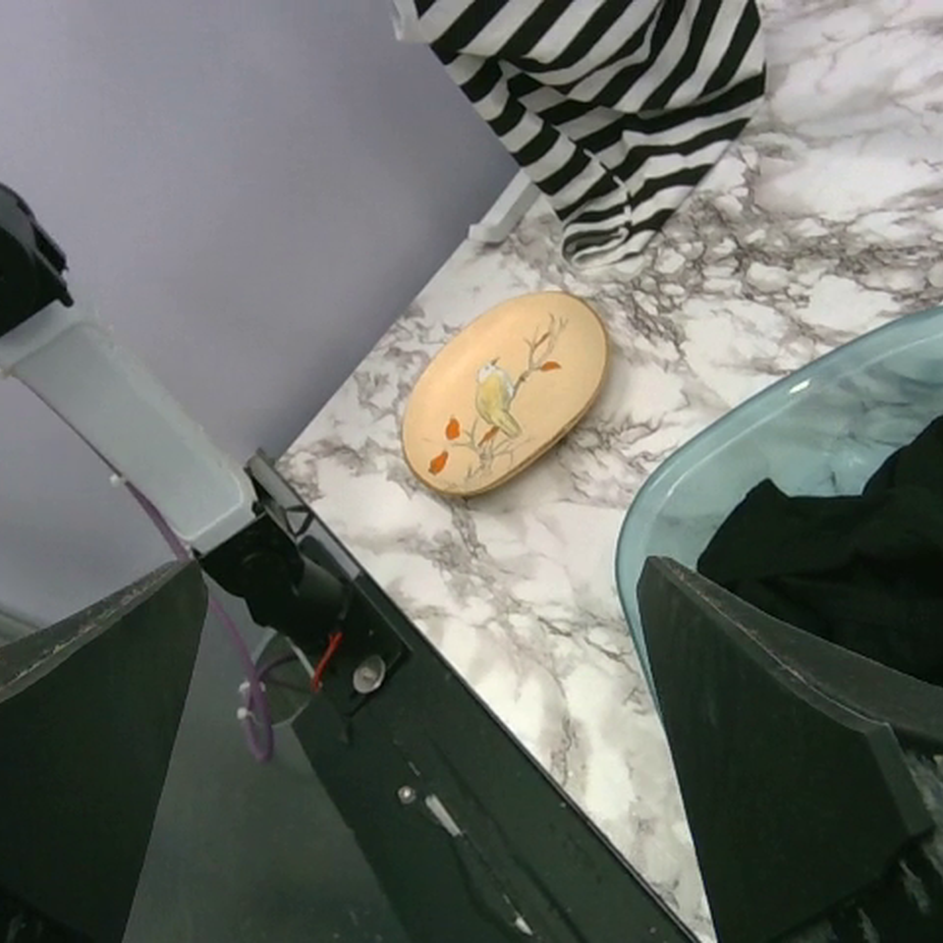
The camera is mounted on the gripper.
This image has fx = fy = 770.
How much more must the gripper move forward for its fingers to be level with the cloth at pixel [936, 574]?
0.065 meters ahead.

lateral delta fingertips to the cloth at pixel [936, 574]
About 0.179 meters right.

